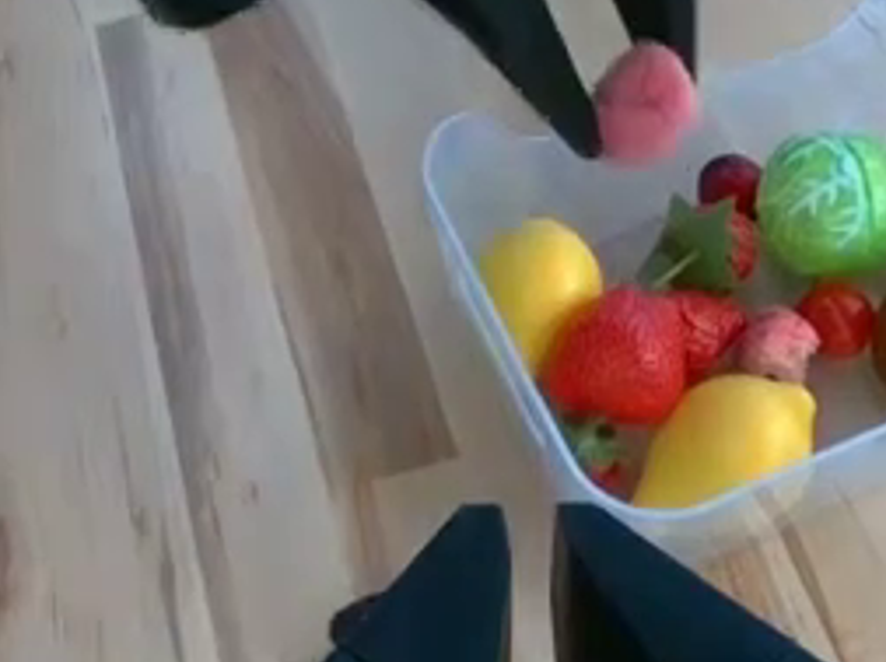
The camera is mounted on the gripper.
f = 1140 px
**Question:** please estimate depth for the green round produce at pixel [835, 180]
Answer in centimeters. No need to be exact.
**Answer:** Around 36 centimeters

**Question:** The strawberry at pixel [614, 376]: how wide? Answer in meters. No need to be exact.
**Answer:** Around 0.04 meters

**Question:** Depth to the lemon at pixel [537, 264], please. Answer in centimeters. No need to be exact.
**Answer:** Around 36 centimeters

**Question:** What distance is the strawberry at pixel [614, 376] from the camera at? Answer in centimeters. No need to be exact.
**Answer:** Around 35 centimeters

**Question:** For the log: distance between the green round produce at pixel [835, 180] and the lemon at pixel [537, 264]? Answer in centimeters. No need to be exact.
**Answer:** Around 10 centimeters

